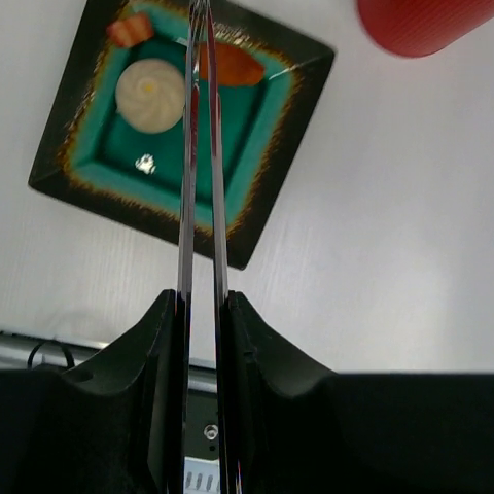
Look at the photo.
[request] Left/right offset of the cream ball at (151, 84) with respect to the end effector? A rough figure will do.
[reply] Left by 5 centimetres
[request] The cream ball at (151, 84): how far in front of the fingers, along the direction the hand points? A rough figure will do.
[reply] Approximately 22 centimetres
